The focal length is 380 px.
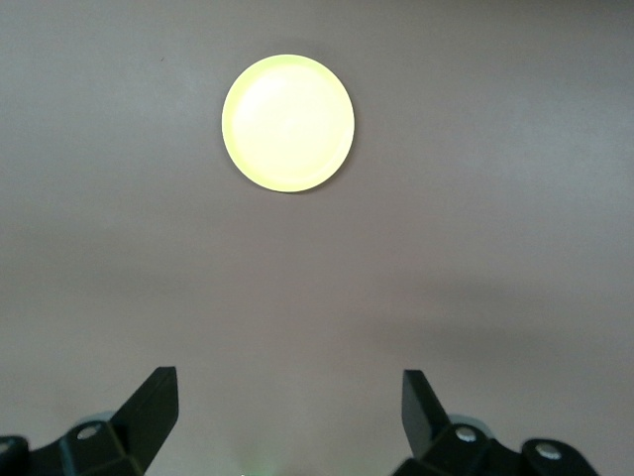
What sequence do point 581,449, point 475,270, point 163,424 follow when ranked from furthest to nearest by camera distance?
point 581,449, point 475,270, point 163,424

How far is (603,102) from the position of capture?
0.524 metres

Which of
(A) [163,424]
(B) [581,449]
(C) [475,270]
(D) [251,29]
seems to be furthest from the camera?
(B) [581,449]

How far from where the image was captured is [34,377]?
63.5cm

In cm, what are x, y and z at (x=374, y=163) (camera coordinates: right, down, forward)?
(8.0, -11.0, 55.3)

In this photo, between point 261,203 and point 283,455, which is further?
point 283,455

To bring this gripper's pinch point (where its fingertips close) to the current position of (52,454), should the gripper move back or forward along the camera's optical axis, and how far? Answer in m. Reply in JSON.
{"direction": "back", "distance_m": 0.062}

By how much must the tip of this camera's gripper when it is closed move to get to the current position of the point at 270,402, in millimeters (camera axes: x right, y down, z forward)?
(-68, 205, 459)

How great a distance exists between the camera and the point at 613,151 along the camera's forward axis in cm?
53.4

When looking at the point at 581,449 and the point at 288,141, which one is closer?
the point at 288,141

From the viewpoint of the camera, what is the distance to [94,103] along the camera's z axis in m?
0.556

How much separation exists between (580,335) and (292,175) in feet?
1.639

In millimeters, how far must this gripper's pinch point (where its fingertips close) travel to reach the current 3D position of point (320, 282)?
422

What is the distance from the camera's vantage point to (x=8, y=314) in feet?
2.031

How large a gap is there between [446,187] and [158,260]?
17.64 inches

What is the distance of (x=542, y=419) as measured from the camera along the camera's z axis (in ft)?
1.985

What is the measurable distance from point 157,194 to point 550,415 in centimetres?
70.3

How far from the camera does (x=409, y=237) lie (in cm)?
56.8

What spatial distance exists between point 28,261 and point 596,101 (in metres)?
0.878

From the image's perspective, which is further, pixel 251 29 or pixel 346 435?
pixel 346 435

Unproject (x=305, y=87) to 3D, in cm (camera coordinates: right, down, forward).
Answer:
(-2.0, -21.3, 53.6)

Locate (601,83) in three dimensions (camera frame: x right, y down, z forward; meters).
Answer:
(0.387, -0.213, 0.521)

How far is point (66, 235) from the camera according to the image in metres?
0.591

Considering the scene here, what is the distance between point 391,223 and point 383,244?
0.108 feet

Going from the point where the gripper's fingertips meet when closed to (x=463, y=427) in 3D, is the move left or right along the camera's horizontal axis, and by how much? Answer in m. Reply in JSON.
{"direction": "right", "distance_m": 0.051}

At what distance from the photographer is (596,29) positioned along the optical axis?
51.0 cm

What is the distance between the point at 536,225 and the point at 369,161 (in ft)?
0.857
